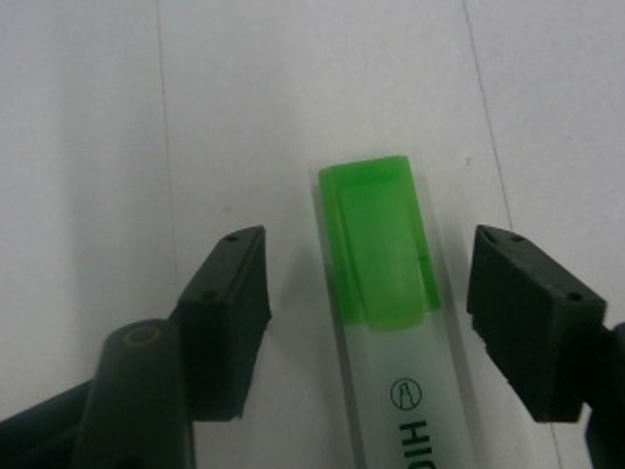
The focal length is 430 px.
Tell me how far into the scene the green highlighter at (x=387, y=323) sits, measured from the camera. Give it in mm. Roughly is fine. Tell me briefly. 96 mm from the camera.
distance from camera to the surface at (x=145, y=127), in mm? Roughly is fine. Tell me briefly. About 122 mm.
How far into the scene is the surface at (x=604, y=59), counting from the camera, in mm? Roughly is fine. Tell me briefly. Its depth is about 119 mm.
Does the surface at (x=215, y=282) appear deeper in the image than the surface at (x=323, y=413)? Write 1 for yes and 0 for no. 0
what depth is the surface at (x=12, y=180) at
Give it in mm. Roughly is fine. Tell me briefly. It's about 121 mm away.
